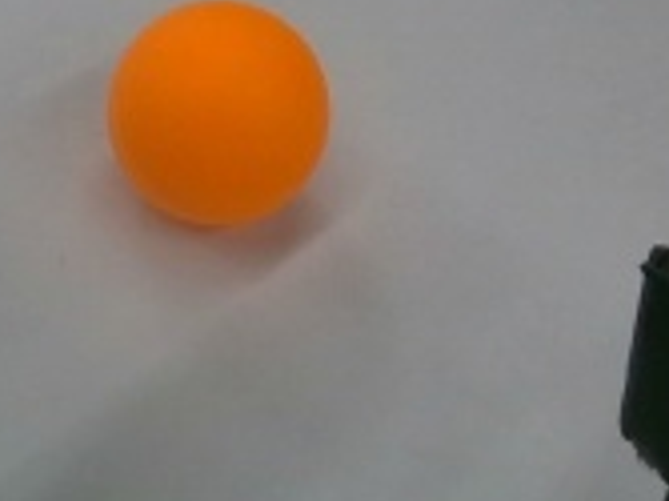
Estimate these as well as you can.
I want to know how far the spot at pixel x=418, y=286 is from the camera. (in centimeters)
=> The camera is 17.1 cm from the spot at pixel x=418, y=286.
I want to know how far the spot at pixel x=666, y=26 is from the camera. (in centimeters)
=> The camera is 24.0 cm from the spot at pixel x=666, y=26.
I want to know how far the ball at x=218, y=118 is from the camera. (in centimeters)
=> The camera is 14.1 cm from the ball at x=218, y=118.
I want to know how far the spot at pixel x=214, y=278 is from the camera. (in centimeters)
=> The camera is 15.9 cm from the spot at pixel x=214, y=278.
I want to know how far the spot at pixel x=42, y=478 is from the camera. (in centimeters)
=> The camera is 12.9 cm from the spot at pixel x=42, y=478.
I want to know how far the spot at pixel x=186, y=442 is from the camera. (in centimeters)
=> The camera is 13.9 cm from the spot at pixel x=186, y=442.
